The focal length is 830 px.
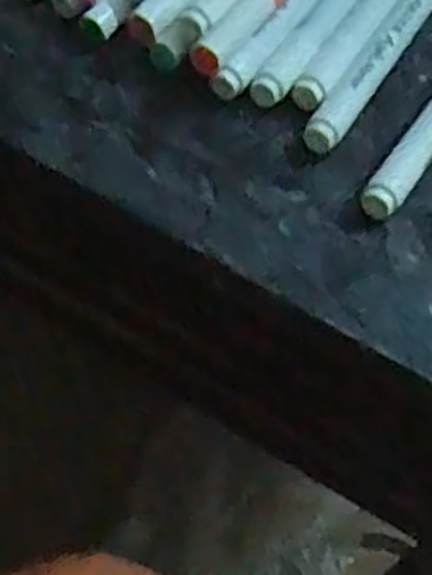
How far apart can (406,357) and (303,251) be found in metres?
0.046

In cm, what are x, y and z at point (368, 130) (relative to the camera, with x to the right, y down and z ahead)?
(5.0, -5.0, 28.7)

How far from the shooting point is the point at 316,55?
0.995 ft

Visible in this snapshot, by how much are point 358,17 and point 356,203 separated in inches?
3.18

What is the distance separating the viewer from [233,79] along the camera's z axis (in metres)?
0.291

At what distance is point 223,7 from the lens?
0.293 m

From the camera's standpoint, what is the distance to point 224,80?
291 mm

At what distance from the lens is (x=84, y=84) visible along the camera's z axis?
29.2 centimetres

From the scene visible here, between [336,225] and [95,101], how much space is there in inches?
3.60

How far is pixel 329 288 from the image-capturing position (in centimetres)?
25.9

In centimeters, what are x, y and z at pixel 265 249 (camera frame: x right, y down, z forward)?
(1.5, -1.1, 26.5)

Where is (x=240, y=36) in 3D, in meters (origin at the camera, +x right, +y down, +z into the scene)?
(0.008, -0.083, 0.292)

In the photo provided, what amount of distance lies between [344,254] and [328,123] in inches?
1.78

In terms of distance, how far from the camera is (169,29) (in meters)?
0.294

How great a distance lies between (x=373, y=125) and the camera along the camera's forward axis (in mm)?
289

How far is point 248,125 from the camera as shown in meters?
0.293

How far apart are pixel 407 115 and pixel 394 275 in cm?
6.2

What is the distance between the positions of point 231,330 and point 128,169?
0.467 ft
